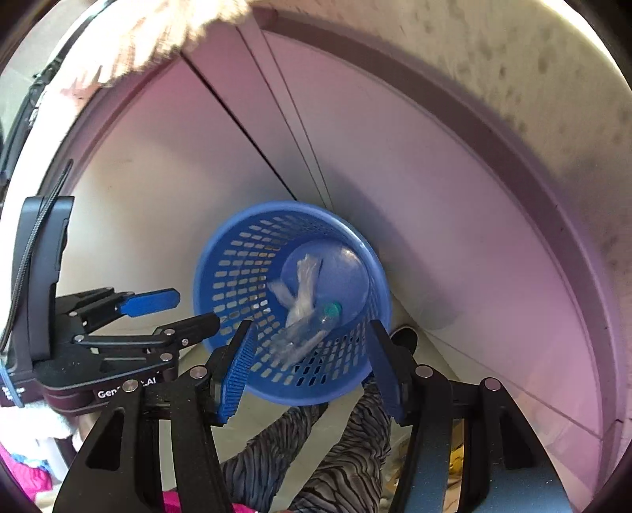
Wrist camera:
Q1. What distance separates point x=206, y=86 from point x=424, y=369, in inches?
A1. About 10.1 in.

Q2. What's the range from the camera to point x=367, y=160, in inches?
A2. About 7.2 in.

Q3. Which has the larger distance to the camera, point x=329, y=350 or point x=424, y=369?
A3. Point x=329, y=350.

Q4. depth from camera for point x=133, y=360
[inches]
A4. About 3.3 in.

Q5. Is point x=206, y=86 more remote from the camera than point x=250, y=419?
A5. No.

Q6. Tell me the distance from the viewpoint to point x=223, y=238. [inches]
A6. About 11.3 in.

